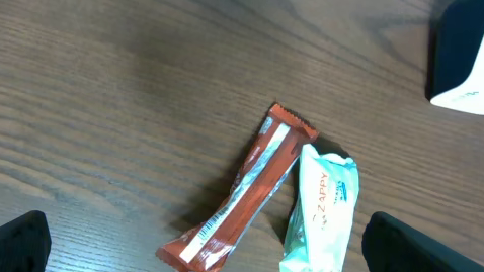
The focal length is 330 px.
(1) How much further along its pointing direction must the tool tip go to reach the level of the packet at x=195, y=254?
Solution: 10.9 centimeters
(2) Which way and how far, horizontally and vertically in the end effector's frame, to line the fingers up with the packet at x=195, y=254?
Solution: left by 0.7 centimeters; down by 13.7 centimeters
